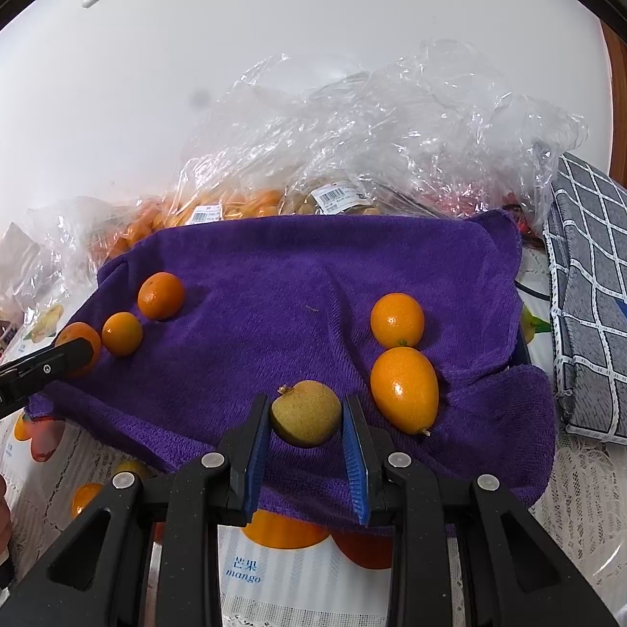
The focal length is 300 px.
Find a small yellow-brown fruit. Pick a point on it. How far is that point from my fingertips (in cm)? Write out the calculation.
Where the fingertips would meet: pixel (307, 409), depth ≈ 12.9 cm
Small yellow-brown fruit: pixel (306, 418), depth ≈ 10.4 cm
Forward = object depth − fingertip depth = 10.4 − 12.9 = -2.5 cm
Right of the fingertips ≈ -0.1 cm
Down from the fingertips ≈ -0.3 cm
Straight-line distance = √(forward² + right² + down²) = √((-2.5)² + (-0.1)² + (-0.3)²) = 2.5 cm
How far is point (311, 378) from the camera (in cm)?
16.5
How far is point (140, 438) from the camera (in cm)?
11.8
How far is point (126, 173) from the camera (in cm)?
39.6
